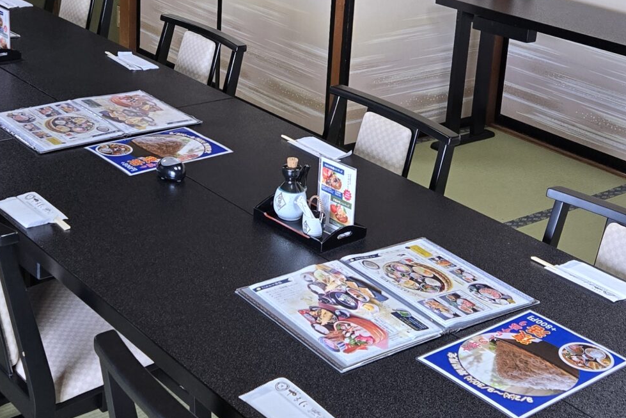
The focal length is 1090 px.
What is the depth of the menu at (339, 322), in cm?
192.1
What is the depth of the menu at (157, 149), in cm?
271.6
